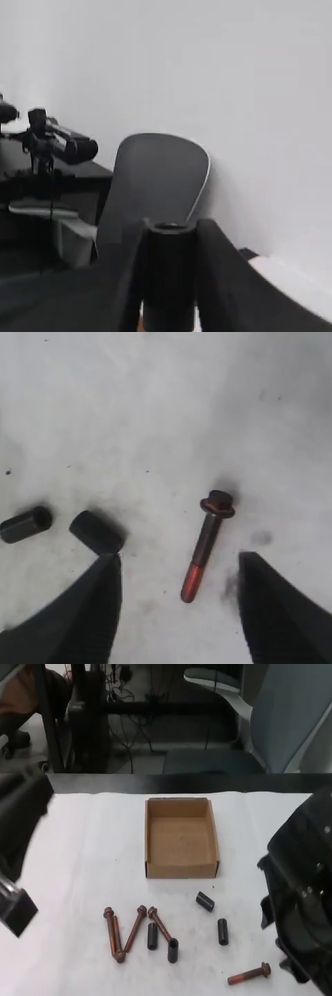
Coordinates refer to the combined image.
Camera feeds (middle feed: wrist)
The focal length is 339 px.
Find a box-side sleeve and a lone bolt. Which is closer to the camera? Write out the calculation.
Box-side sleeve: pixel (25, 524), depth ≈ 22.4 cm
Lone bolt: pixel (209, 543), depth ≈ 19.1 cm
Depths: 19.1 < 22.4
Closer: lone bolt
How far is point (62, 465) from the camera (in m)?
0.23
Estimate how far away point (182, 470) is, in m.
0.20
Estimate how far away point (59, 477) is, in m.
0.23
